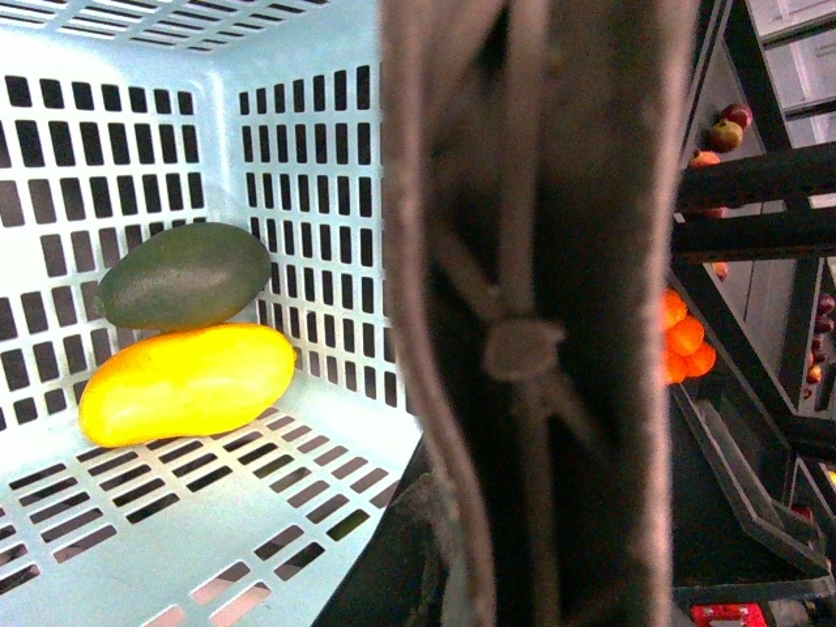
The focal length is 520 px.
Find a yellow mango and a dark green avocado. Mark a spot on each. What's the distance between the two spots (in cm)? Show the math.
Yellow mango: at (190, 382), depth ≈ 28.8 cm
Dark green avocado: at (184, 274), depth ≈ 28.4 cm
Gap in the image plane ≈ 5.9 cm
Depth gap = 28.8 − 28.4 = 0.4 cm
Distance = √(gap in the image plane² + depth gap²) = √(5.9² + 0.4²) = 5.9 cm
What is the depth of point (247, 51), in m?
0.288
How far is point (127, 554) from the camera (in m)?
0.234
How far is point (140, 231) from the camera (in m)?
0.303
